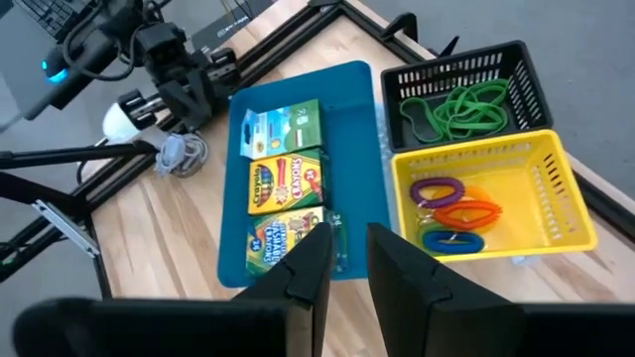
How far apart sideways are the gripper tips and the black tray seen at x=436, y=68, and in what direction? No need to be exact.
right 13 cm

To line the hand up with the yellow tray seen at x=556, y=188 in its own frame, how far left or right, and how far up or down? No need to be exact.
right 21 cm and down 6 cm

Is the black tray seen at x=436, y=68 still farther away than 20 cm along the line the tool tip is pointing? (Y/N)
Y

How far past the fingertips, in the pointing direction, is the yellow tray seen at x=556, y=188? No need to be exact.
18 cm

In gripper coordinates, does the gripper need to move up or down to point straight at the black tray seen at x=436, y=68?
up

